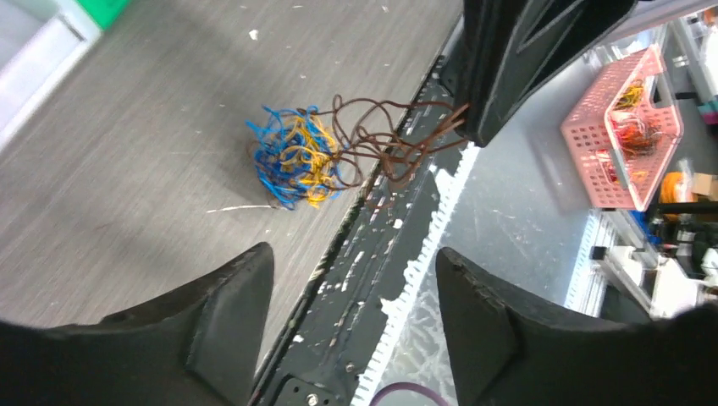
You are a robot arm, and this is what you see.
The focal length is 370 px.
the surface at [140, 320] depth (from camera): 7.0cm.
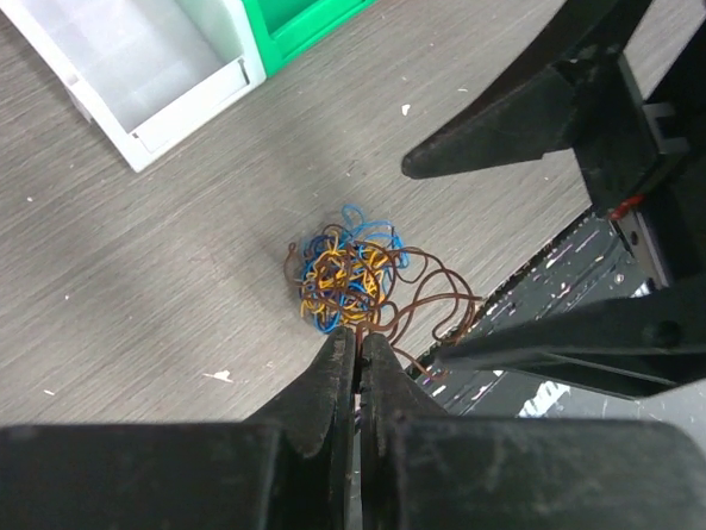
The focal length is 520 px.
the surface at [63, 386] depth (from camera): 37.4cm.
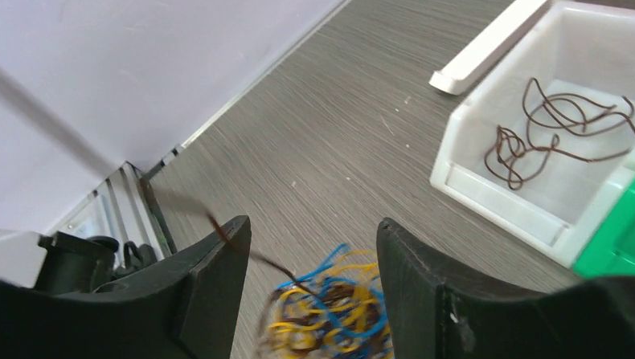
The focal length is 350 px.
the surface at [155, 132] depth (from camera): 61.6cm.
